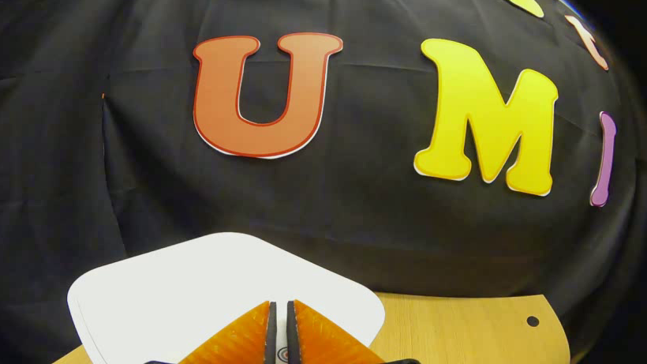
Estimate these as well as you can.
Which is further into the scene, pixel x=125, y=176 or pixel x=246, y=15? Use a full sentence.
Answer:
Of pixel x=125, y=176 and pixel x=246, y=15, the more distant from the viewpoint is pixel x=125, y=176.
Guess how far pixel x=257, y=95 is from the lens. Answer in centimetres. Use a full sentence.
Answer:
Along the camera's viewing axis, pixel x=257, y=95 is 44.5 cm out.
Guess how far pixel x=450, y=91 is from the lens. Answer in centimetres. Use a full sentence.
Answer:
Pixel x=450, y=91 appears at a camera distance of 38.8 cm.
